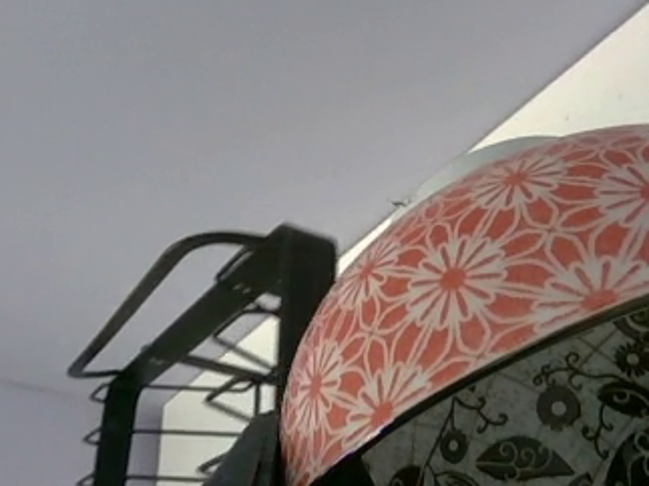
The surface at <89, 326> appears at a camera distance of 87.8 cm.
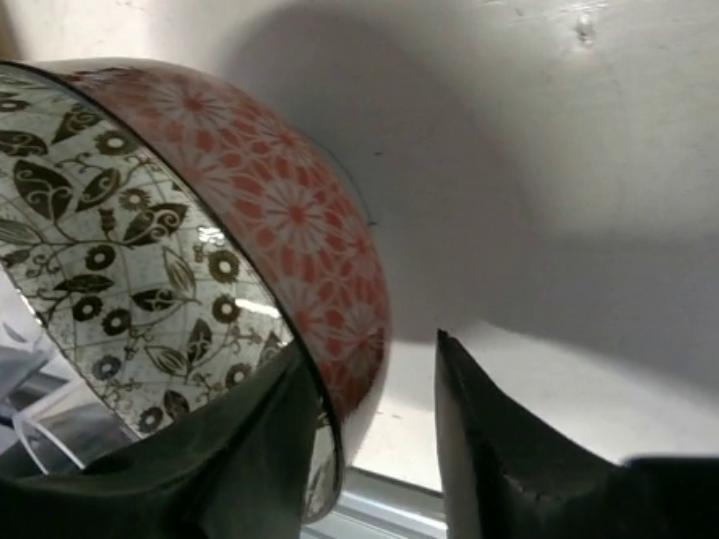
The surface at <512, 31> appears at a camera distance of 11.2 cm.
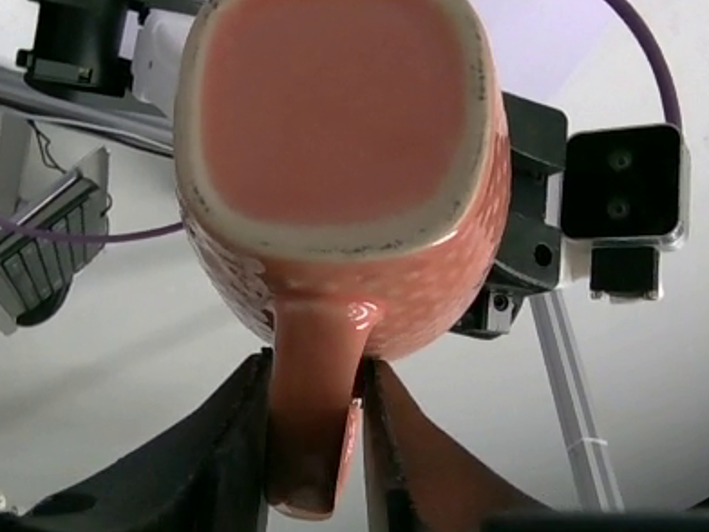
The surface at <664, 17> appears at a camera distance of 84.3 cm.
